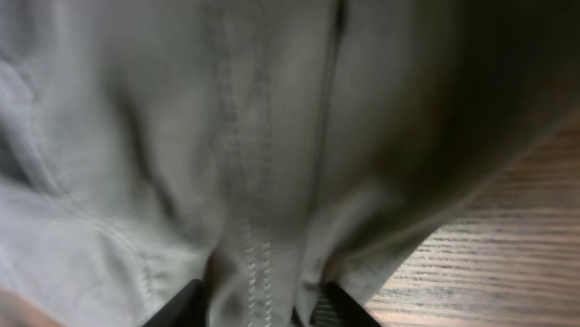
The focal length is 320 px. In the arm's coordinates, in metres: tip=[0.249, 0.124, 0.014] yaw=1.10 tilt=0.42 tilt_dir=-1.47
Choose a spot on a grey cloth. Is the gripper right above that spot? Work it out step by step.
Grey cloth: at (239, 143)
Where the gripper would land: (273, 268)
Error right in the image ~ -0.013 m
Error up in the image ~ 0.039 m
Image right, in the arm's axes = (cos(yaw), sin(yaw)) = (cos(1.10), sin(1.10)) = (0.454, 0.891)
Image up, in the arm's axes = (-sin(yaw), cos(yaw)) = (-0.891, 0.454)
Move = error right * image right + error up * image up = -0.013 * (0.454, 0.891) + 0.039 * (-0.891, 0.454) = (-0.041, 0.006) m
Goal = tip + move = (0.249, 0.124) + (-0.041, 0.006) = (0.208, 0.130) m
Distance to move = sqrt((-0.041)**2 + 0.006**2) = 0.041 m
Lined up (within 0.02 m)? 0.041 >= 0.02, so no
